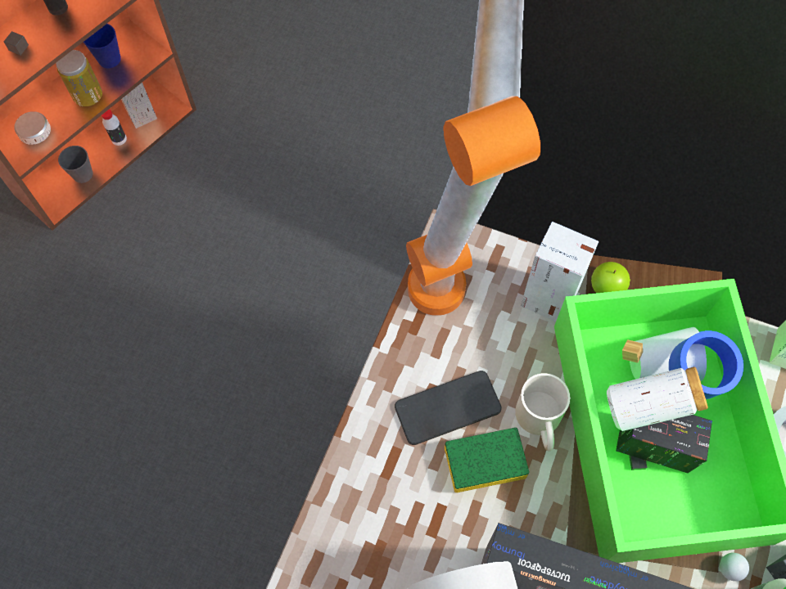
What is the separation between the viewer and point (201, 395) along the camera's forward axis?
8.002ft

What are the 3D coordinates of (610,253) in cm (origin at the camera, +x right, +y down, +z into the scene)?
(46.6, -8.9, 200.1)

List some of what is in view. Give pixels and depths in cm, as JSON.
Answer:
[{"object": "phone", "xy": [447, 407], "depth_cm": 146.0}, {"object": "block", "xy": [637, 463], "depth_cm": 141.4}]

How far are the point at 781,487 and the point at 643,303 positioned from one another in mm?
330

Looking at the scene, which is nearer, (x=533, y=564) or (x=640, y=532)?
(x=533, y=564)

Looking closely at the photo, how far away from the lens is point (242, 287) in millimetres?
2565

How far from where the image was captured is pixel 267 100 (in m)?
2.820

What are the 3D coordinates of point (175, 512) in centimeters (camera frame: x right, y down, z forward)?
(-53.9, 54.1, 231.5)

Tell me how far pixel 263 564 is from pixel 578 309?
1.201 meters

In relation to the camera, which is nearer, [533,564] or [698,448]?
[533,564]

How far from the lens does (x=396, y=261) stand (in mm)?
2593

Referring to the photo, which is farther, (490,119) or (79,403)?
(79,403)

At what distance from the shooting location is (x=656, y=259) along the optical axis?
1.953 meters

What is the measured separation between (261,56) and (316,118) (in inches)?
11.41

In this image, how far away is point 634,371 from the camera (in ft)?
4.770

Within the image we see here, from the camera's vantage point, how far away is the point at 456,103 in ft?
9.211

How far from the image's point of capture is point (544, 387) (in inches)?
57.08

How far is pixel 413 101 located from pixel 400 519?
5.544ft
